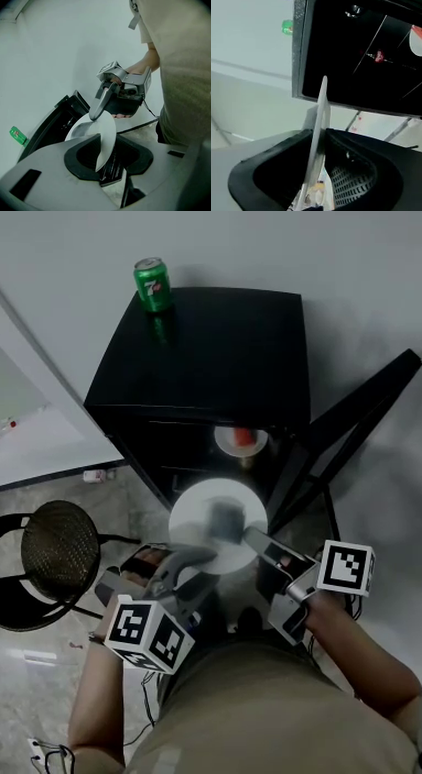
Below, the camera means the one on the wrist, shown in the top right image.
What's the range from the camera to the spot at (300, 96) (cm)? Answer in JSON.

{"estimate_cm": 41.5}

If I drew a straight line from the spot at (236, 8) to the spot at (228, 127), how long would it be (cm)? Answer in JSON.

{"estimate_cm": 217.0}

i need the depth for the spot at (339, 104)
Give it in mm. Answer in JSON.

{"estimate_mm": 430}

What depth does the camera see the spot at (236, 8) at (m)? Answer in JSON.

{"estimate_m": 0.508}

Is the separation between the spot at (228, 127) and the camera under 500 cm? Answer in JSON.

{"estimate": true}

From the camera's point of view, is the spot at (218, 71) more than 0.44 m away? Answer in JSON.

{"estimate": true}

